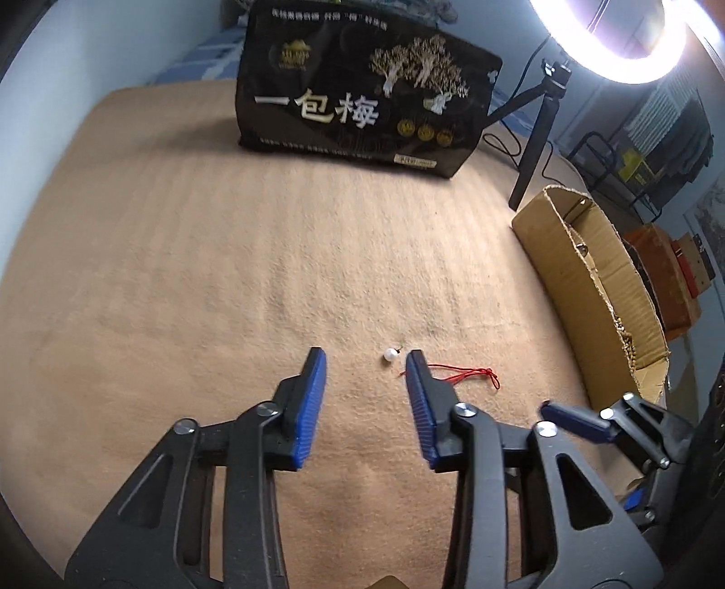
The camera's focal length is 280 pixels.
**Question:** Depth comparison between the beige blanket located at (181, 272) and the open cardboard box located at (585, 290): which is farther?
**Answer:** open cardboard box

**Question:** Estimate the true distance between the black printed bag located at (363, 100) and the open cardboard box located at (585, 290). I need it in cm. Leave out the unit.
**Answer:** 26.4

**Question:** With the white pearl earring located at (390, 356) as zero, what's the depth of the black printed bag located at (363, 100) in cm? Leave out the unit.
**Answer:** 4.0

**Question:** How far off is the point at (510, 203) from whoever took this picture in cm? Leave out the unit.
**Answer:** 30.5

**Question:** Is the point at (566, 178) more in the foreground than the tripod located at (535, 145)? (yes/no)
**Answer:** No.

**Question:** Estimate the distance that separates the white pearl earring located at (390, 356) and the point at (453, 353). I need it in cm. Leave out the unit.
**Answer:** 5.0

